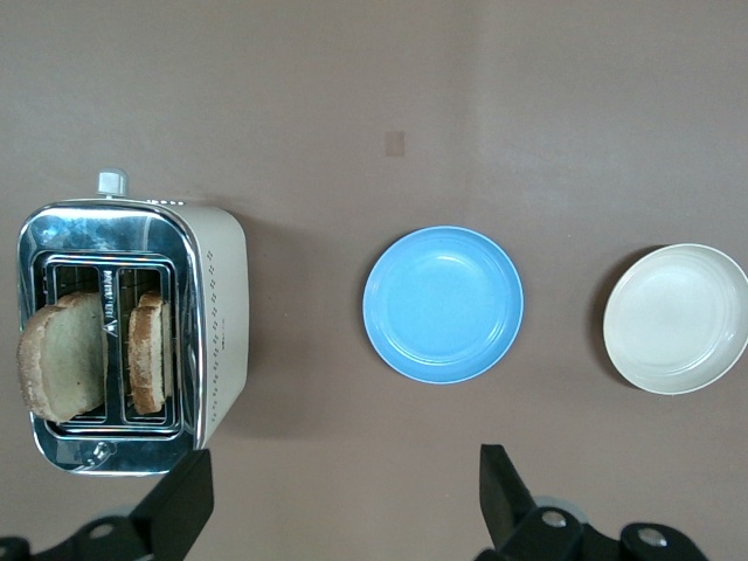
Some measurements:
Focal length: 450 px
Prompt: Is moving up or moving down in the wrist cam view what aims the gripper at the blue plate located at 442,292?
Response: Up.

Prompt: To get my fingers lined up with the slice located at 63,339, which way and how far do I move sideways?
Response: Left 0.247 m.

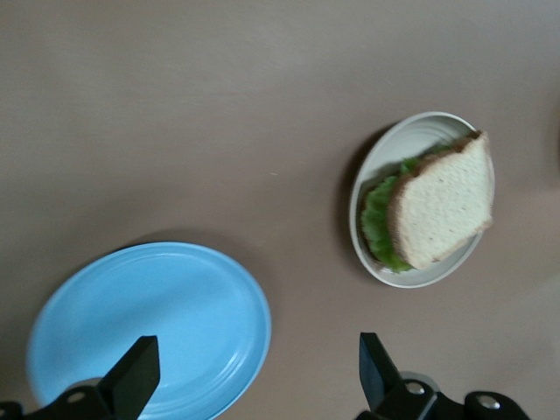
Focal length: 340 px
Prompt: Is moving up or moving down in the wrist cam view what aims the gripper at the top slice?
Response: Up.

Prompt: To get my fingers lined up with the top slice, which way and how far do I move sideways?
Response: Right 0.176 m.

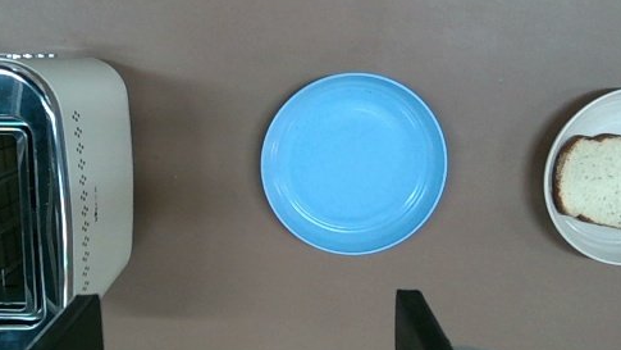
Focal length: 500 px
Prompt: Is moving up or moving down in the wrist cam view what aims the gripper at the toaster?
Response: Up.

Prompt: To get my fingers lined up with the toaster, which way and how far do I move sideways?
Response: Left 0.176 m.

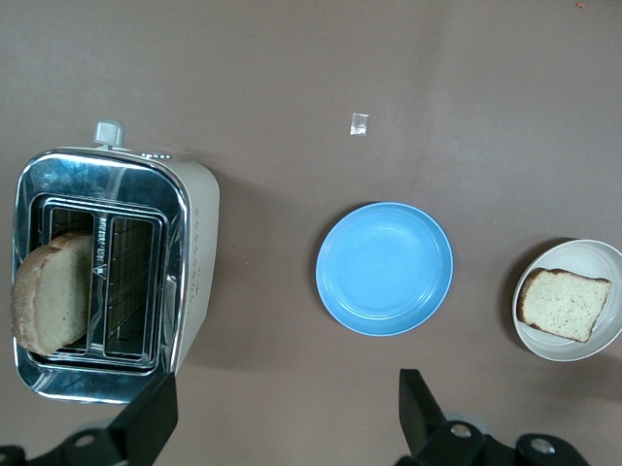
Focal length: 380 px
Prompt: Is moving up or moving down in the wrist cam view what aims the gripper at the toaster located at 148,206?
Response: Up.

Prompt: To get my fingers lined up with the toaster, which way and how far do I move sideways?
Response: Left 0.137 m.

